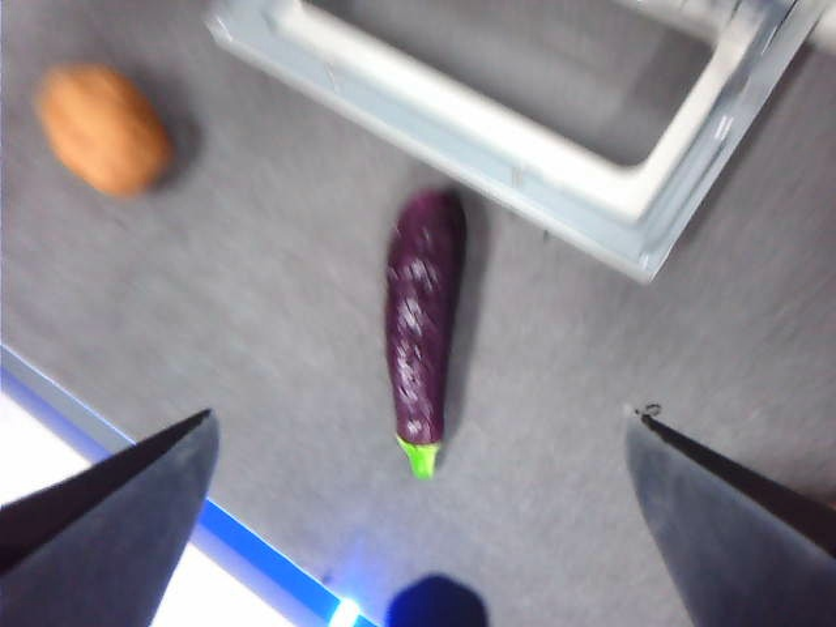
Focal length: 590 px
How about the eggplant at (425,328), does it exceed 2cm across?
yes
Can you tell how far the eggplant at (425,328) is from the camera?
approx. 0.32m
